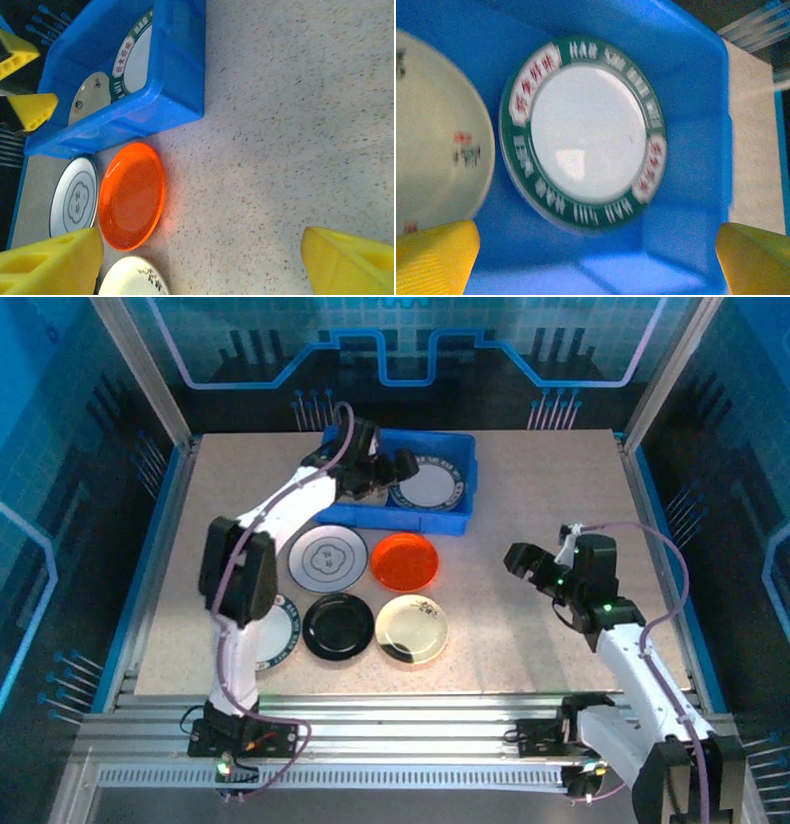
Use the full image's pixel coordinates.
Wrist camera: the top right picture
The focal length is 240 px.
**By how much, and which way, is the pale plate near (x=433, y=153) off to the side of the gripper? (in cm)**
left by 11.6 centimetres

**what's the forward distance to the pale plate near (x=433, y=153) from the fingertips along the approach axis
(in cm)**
around 7.8 centimetres

